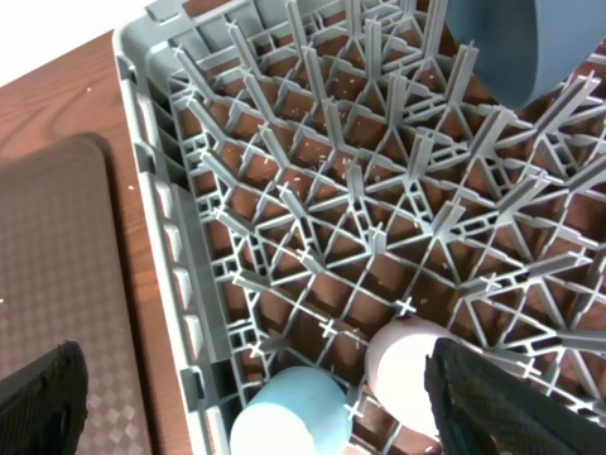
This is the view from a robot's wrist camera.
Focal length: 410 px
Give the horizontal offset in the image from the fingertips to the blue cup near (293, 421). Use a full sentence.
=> The sideways correction needed to align the end effector with the blue cup near (293, 421) is 2.8cm right.
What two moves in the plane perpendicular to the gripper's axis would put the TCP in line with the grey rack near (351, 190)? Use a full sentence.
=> Aligning the claw with the grey rack near (351, 190) in the gripper's own frame takes 8.5cm right and 4.6cm down.
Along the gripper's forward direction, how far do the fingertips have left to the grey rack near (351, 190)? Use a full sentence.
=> To be level with the grey rack, the gripper must still advance 25.7cm.
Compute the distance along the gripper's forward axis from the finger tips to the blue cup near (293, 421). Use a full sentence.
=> The gripper's remaining advance to be level with the blue cup near (293, 421) is 11.5cm.
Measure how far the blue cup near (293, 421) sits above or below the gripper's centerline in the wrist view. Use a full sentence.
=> In the wrist view, the vertical jog that puts the tool tip in line with the blue cup near (293, 421) is 15.2cm down.
